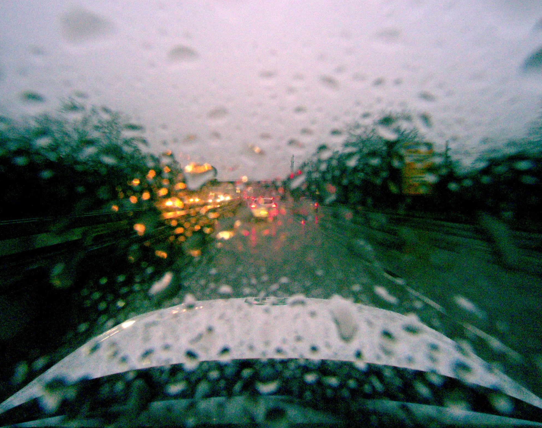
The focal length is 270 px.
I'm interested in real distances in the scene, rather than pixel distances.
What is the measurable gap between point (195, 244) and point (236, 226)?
4245 cm

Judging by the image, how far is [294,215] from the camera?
23783 mm

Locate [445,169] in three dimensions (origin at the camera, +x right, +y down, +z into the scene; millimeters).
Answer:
(13511, -3448, 21032)

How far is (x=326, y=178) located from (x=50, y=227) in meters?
48.7

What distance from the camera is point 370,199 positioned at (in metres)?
22.8

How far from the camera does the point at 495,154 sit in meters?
20.6

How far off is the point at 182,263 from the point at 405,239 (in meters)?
20.5

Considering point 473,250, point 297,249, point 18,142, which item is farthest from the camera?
point 18,142

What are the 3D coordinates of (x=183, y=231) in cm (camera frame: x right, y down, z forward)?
(-360, 72, 1089)

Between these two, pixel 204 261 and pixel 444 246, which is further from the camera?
pixel 444 246

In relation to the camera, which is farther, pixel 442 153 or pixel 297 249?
pixel 442 153

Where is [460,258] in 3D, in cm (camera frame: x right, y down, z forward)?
(1420, 327, 2080)

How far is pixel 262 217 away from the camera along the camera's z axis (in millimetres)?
16423

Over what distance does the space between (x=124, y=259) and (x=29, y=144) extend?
81.8 feet

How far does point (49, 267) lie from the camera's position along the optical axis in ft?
10.7

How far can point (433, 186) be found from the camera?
71.2 ft

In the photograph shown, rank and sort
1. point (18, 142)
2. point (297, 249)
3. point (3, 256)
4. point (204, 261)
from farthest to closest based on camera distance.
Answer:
point (18, 142) > point (297, 249) > point (204, 261) > point (3, 256)

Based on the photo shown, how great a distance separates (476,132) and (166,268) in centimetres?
2339

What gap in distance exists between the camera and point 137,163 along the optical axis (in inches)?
1778

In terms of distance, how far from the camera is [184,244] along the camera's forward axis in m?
8.04

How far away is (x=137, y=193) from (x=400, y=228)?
1539 inches

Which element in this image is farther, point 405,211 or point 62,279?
point 405,211

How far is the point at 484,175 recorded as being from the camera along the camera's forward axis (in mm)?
20180
